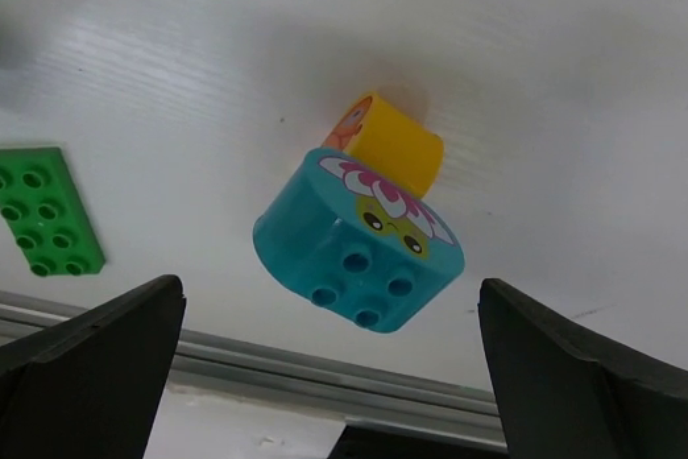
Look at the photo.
Question: Shifting my gaze from the green brick at pixel (30, 186) to the yellow lego at pixel (377, 133) in this shot, do my eyes move right or left?
[a] left [b] right
Answer: b

Question: If the yellow lego at pixel (377, 133) and the green brick at pixel (30, 186) traded places, would the yellow lego at pixel (377, 133) end up to the right or left of the green brick at pixel (30, 186)?
[a] left [b] right
Answer: a

